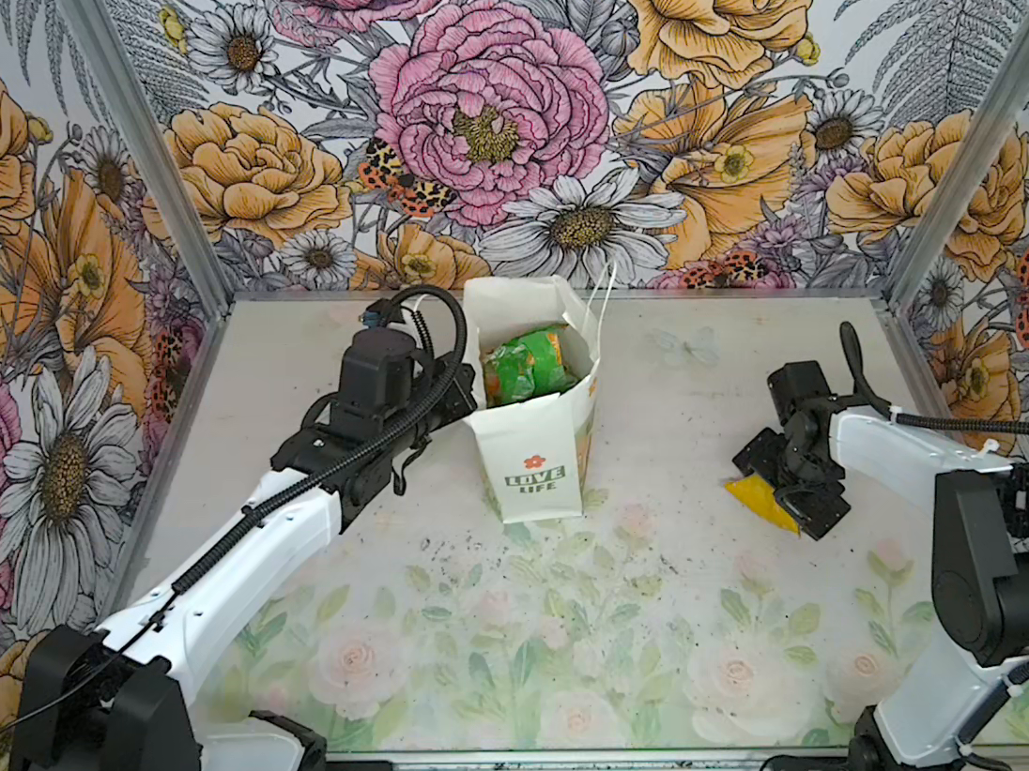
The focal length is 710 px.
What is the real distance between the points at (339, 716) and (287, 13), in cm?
85.8
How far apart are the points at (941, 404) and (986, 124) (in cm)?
43.2
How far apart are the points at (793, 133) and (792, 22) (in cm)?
16.7
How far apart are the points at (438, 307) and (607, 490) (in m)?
0.445
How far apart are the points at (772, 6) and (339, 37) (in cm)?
55.7
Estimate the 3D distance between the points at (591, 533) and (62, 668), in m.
0.648
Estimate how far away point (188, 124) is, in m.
1.027
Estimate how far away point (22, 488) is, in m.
0.792
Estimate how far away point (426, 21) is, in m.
0.917
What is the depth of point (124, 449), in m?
0.993
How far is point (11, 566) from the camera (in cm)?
77.9
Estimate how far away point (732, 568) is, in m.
0.930
